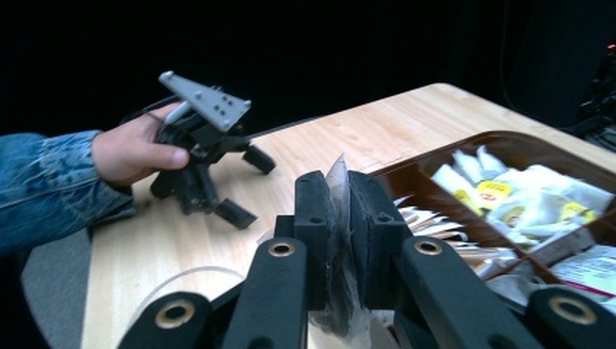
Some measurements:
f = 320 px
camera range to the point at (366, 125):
49 cm
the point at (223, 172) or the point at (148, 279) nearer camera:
the point at (148, 279)
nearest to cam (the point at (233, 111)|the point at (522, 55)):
the point at (233, 111)
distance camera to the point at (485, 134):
34 cm
